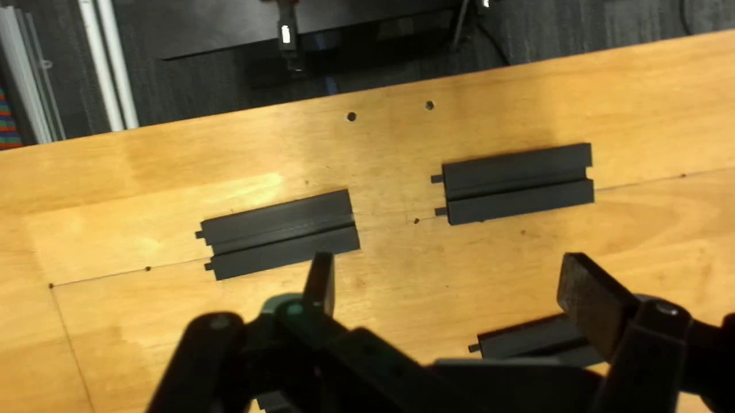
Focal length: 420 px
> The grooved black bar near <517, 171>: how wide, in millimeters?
Something like 37 millimeters.
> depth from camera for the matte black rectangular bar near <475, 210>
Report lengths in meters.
I'd estimate 0.439 meters.
